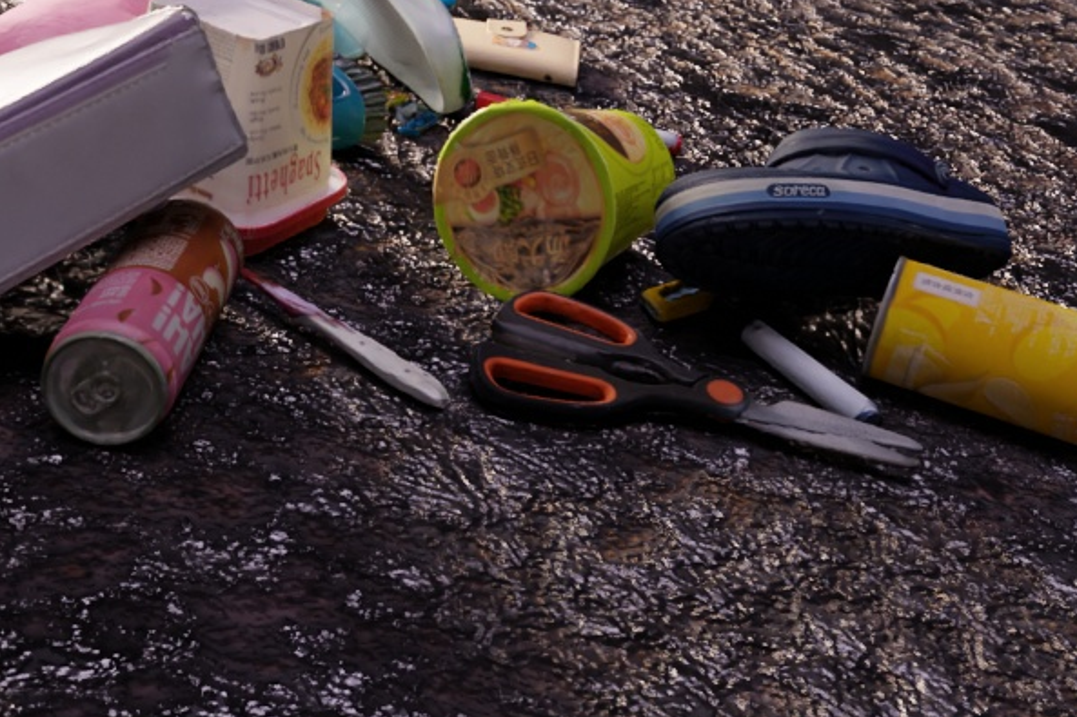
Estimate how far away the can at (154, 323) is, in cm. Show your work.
Opposite edges: (199, 203), (81, 441)
Actual size ≈ 12.3 cm
Size in the image = sqrt((199 - 81)^2 + (441 - 203)^2) = 266 px
Focal length ≈ 1670 px
Depth = focal length * actual size / size in the image = 1670 * 12.3 / 266 = 77.2 cm
